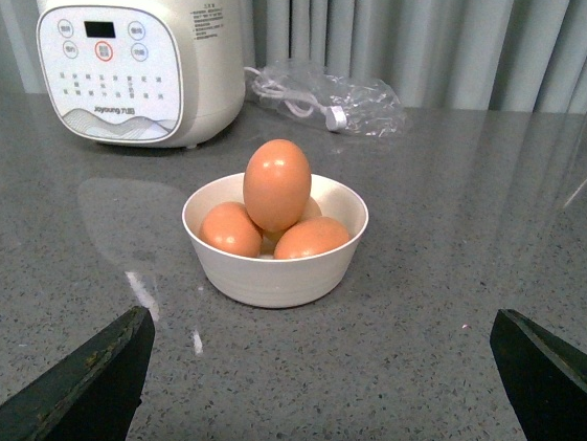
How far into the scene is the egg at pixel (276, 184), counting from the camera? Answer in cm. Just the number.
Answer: 25
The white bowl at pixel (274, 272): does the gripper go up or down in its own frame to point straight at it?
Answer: down
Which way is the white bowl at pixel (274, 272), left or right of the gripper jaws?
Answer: left
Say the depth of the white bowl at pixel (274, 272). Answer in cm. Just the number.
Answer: 23
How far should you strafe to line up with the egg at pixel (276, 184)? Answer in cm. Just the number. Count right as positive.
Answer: -1
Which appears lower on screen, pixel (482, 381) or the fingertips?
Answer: pixel (482, 381)
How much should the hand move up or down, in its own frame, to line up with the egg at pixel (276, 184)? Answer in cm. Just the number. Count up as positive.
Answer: -4
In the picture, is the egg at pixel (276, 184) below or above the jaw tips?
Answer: above
